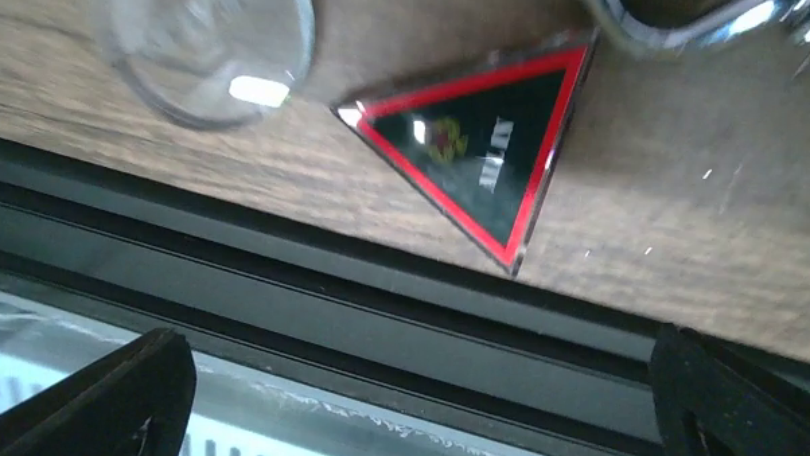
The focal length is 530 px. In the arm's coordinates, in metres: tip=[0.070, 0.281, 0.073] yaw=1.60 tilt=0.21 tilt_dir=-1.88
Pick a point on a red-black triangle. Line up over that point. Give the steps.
Red-black triangle: at (474, 139)
Going straight down, the gripper lands at: (460, 229)
Gap right in the image ≈ 0.003 m
Gap up in the image ≈ 0.026 m
Image right, in the arm's axes = (cos(yaw), sin(yaw)) = (cos(1.60), sin(1.60)) = (-0.029, 1.000)
Image up, in the arm's axes = (-sin(yaw), cos(yaw)) = (-1.000, -0.029)
Move = gap right * image right + gap up * image up = 0.003 * (-0.029, 1.000) + 0.026 * (-1.000, -0.029) = (-0.026, 0.002) m
Goal = tip + move = (0.070, 0.281) + (-0.026, 0.002) = (0.044, 0.283) m
Length of the move = sqrt((-0.026)^2 + 0.002^2) = 0.026 m
Lined up to begin with (within 0.02 m)? 0.026 >= 0.02, so no
